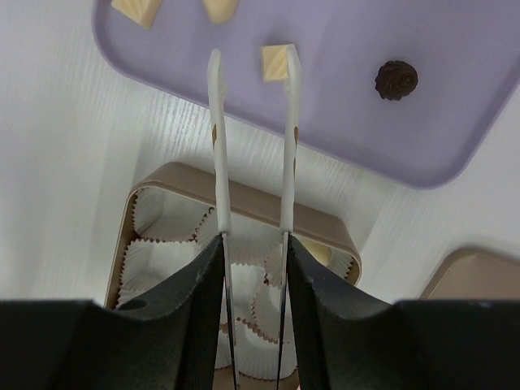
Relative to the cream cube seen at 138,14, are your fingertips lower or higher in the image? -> Lower
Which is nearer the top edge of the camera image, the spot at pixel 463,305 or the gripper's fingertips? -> The gripper's fingertips
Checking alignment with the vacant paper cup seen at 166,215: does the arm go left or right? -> Left
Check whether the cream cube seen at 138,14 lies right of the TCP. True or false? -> False
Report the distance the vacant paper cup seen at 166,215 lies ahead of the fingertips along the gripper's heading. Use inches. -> 3.7 inches
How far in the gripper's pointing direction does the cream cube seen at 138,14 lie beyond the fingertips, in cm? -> 16.2 centimeters
